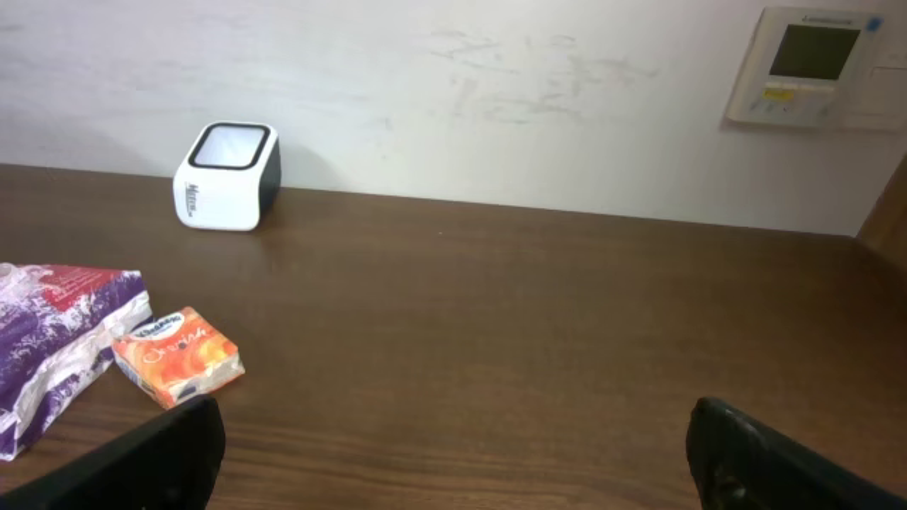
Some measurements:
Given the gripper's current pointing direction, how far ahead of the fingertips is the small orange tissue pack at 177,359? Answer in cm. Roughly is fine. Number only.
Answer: 17
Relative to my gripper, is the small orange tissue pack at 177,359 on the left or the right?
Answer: left
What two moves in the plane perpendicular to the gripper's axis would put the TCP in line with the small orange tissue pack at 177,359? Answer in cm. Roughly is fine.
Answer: 18 left / 11 down
